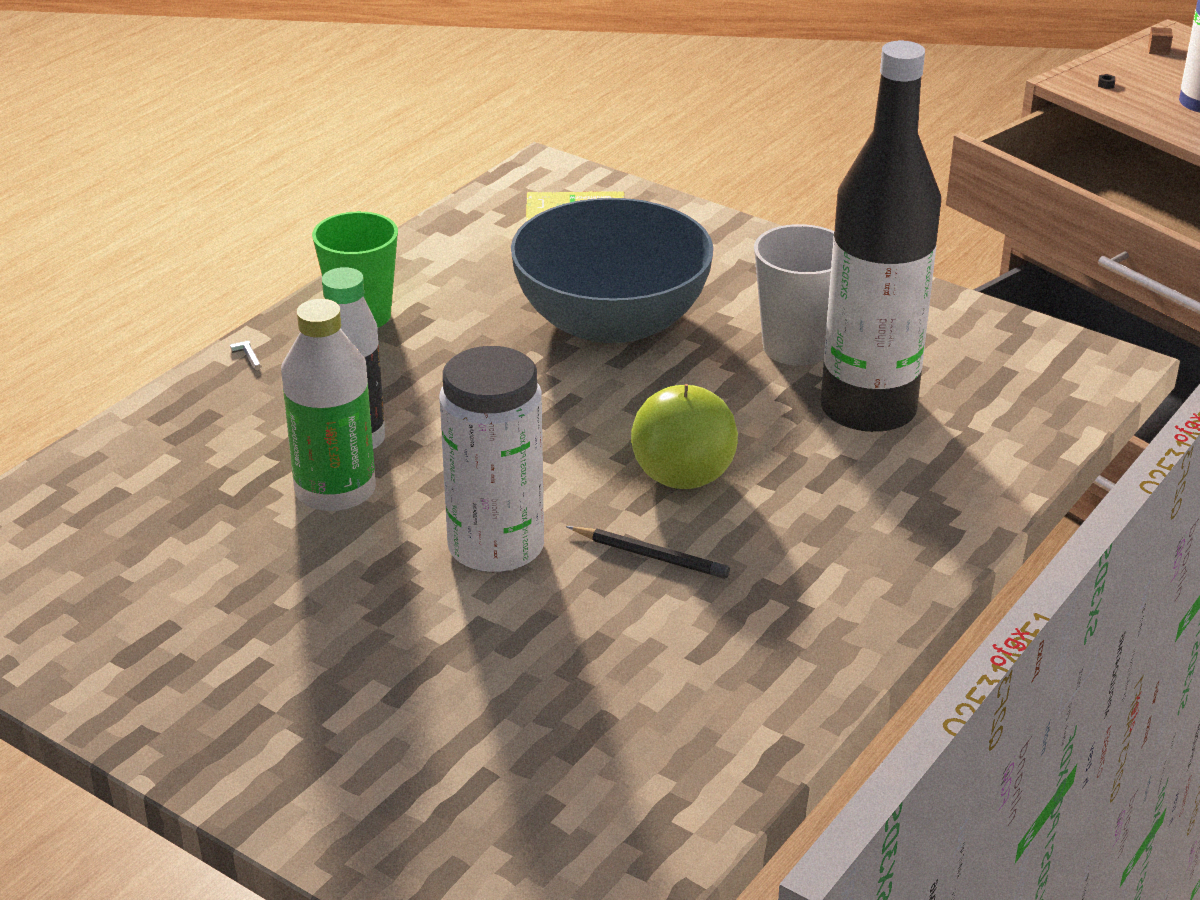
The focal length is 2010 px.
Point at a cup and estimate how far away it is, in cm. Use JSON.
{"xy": [793, 292], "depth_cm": 157.6}
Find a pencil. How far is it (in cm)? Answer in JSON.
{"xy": [654, 551], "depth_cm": 141.9}
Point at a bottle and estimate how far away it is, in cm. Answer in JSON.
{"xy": [883, 261], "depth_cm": 146.2}
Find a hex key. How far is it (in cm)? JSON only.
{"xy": [248, 352], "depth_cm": 162.9}
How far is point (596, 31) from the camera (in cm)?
387.5
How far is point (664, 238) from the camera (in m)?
1.705
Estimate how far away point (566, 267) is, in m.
1.709
